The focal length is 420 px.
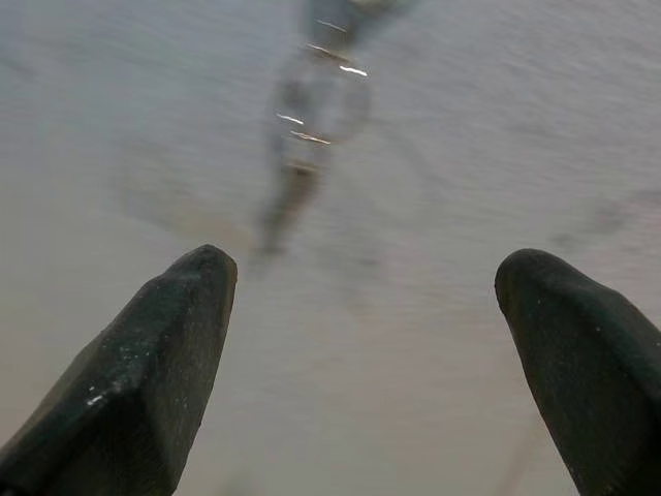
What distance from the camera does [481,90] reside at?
150 millimetres

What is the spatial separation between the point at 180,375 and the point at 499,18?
144mm

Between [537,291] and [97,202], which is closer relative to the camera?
[537,291]

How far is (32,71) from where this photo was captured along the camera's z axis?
19.6 cm

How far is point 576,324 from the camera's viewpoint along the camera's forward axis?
2.81 inches

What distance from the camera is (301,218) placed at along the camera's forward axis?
0.641ft

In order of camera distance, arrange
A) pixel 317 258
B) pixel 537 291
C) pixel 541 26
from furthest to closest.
pixel 317 258, pixel 541 26, pixel 537 291

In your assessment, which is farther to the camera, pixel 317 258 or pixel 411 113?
pixel 317 258

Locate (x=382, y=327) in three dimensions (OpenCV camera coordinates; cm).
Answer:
(2.8, 4.5, 21.1)

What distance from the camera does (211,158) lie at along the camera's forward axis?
0.19 metres

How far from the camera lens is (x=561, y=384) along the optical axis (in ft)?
0.25

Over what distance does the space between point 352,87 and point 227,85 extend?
0.173 ft

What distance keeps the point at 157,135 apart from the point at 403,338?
15.3cm

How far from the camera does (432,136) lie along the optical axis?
0.536ft

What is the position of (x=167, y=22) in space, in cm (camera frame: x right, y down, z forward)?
(-6.4, -8.7, 16.9)

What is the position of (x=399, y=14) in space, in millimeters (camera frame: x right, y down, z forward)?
(25, -78, 146)

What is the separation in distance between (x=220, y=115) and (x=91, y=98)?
0.215 feet

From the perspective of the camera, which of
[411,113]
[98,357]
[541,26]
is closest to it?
[98,357]

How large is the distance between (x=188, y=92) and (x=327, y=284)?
10.8 centimetres

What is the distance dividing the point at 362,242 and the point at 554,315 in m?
0.12

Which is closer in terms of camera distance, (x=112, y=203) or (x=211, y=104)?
(x=211, y=104)

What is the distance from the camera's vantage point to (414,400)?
224 mm

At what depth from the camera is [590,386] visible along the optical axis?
0.222ft
